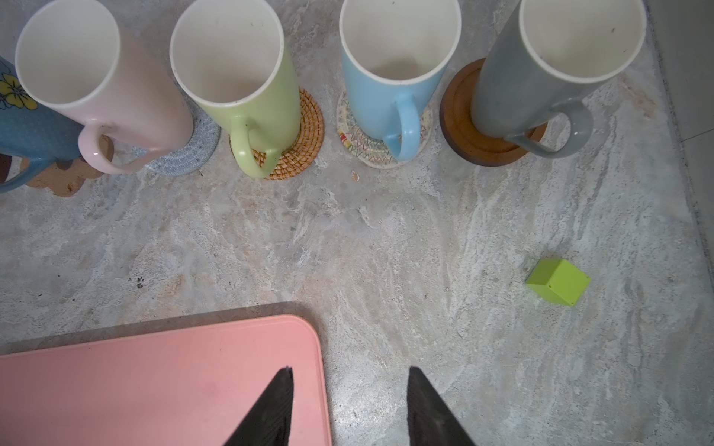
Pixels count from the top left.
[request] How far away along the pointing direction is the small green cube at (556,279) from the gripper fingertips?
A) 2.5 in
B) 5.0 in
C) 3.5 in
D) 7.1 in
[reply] B)
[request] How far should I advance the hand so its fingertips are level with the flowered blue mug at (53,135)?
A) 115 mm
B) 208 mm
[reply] B)
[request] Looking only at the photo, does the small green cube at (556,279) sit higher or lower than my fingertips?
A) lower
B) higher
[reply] B)
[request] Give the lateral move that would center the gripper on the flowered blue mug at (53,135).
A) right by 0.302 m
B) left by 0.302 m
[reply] B)
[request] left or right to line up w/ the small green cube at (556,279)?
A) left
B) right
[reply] B)
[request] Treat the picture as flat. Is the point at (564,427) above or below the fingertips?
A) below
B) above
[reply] A)
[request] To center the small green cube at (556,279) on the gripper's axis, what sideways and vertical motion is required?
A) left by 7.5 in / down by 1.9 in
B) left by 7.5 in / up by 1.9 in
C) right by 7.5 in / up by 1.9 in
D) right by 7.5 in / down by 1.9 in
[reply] D)
